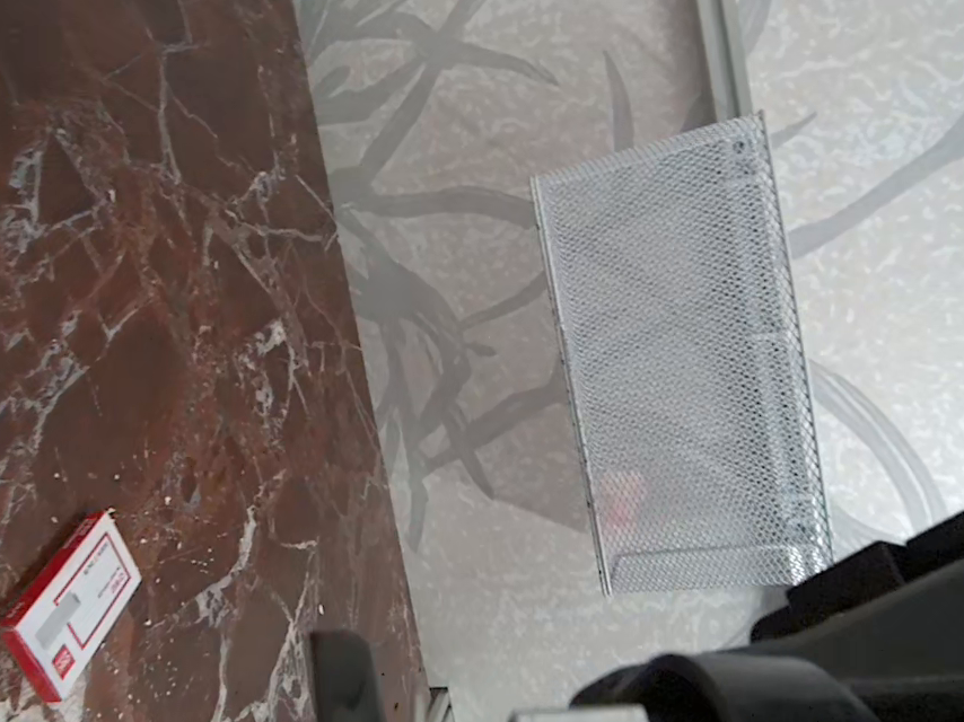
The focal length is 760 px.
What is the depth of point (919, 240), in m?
0.65
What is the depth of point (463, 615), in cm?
80.9
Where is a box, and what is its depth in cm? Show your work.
Location: (58, 624)
Edge pixels: (25, 672), (124, 540)
Span in pixels = √((124 − 25)² + (672 − 540)²) = 165 px
Physical span ≈ 7.1 cm
Distance = focal length × physical span / span in pixels = 760 × 7.1 / 165 = 32.7 cm
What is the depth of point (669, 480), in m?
0.61
